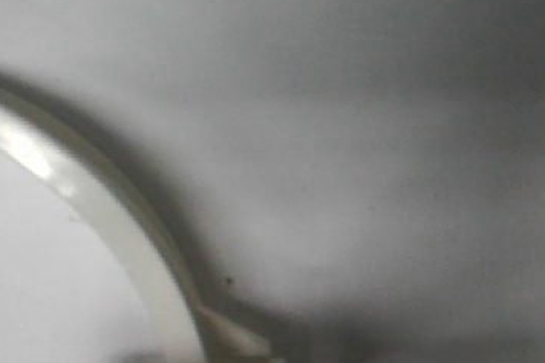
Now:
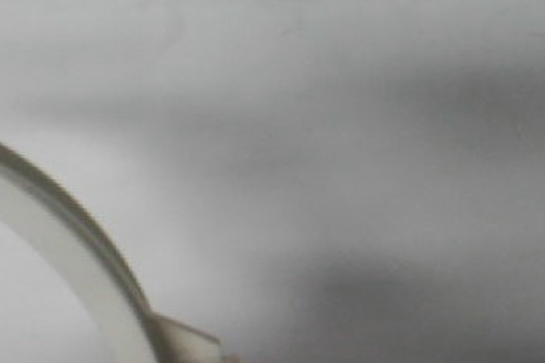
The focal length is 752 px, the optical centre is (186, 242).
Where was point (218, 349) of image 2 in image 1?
moved
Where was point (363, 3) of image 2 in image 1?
out of view
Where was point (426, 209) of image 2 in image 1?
out of view
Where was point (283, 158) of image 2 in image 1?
out of view
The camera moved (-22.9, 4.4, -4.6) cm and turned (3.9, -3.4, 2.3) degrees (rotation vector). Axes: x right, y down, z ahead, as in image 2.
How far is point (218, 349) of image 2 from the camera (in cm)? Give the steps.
Match in image 1: it moved, so can't triangulate
Estimated depth ≈ 11.4 cm
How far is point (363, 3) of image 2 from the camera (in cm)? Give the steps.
Match in image 1: out of view, so can't triangulate
Estimated depth ≈ 19.4 cm
